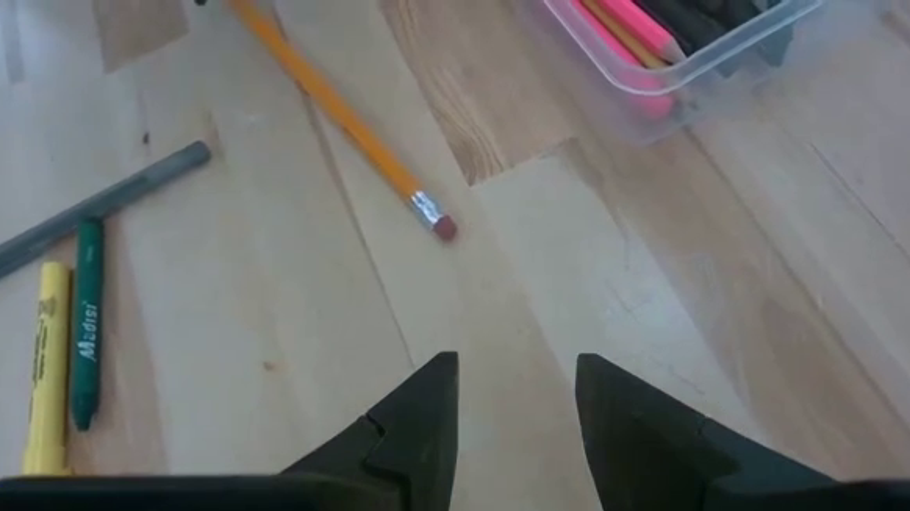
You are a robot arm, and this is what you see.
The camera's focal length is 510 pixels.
[request] From the camera's view, does the green marker at pixel (85, 388) sit left or right of the gripper?
[reply] Left
[request] Which way should the gripper move sideways to get away from the yellow marker at pixel (47, 416), left or right?
[reply] Right
[request] Should the gripper move down or up in the image if it needs to back off from the green marker at pixel (85, 388)?
[reply] Up
[request] Would the fingertips move past the green marker at pixel (85, 388) with the gripper advancing 50 mm?
[reply] No
